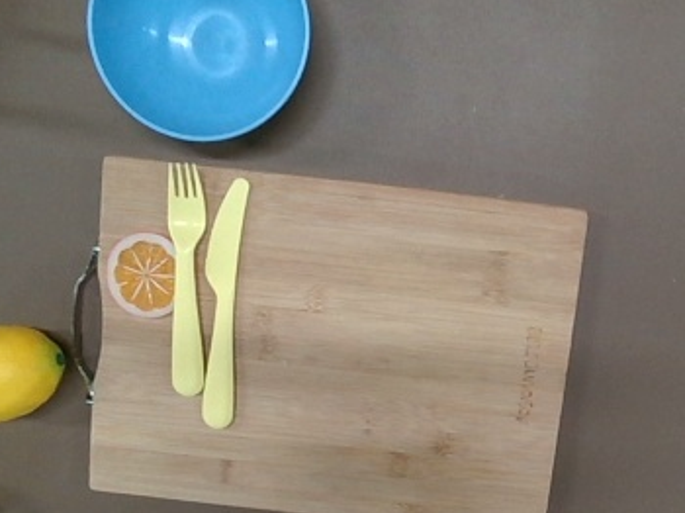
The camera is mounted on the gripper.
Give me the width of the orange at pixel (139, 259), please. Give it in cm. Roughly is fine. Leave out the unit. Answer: 5
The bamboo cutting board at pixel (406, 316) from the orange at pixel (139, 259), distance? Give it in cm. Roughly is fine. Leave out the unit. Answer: 18
